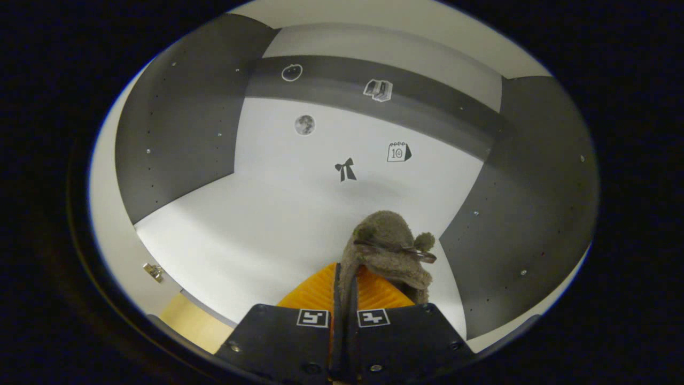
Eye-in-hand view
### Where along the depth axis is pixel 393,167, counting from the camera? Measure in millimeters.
279 mm.

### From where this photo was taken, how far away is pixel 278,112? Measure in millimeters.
268 mm.

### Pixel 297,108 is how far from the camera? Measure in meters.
0.261 m.

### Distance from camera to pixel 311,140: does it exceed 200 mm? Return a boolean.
True

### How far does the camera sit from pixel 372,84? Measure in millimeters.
219 mm.

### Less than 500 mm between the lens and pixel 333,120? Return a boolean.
True

